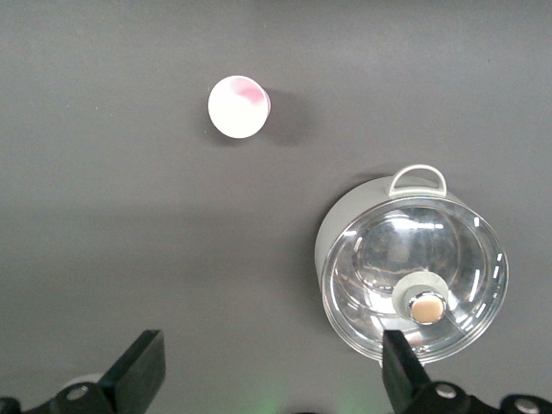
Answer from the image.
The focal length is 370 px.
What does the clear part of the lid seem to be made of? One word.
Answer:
Glass
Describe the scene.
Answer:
A pale pot with a clear lid and a loop handle sits on the right of a plain grey surface. A small, round white object with a pink tint is near the top. Two dark gripper fingers reach in from the bottom edge.
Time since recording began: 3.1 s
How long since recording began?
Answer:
3.1 seconds
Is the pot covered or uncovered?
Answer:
The pot is covered with a clear lid.
how far away is the tan knob at <426, 309> from the camera in this shot
Answer:
about 41.5 cm
